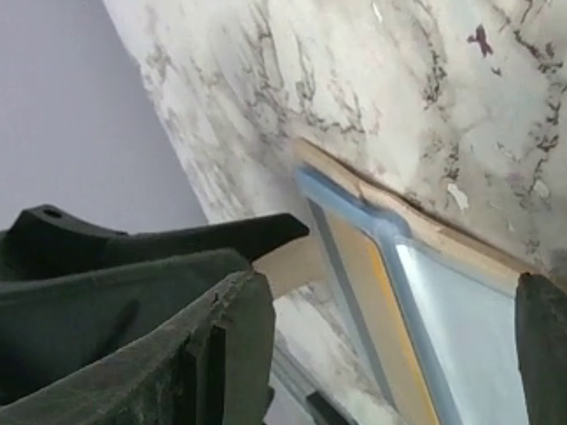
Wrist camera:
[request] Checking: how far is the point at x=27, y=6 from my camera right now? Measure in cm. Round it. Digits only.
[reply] 64
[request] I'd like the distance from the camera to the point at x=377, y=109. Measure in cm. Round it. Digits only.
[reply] 19
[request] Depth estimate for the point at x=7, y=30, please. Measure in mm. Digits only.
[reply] 639
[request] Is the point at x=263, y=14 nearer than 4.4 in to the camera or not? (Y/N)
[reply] N
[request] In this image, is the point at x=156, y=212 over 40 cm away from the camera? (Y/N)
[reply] Y
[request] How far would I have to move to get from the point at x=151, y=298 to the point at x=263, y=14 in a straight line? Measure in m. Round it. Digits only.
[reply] 0.09
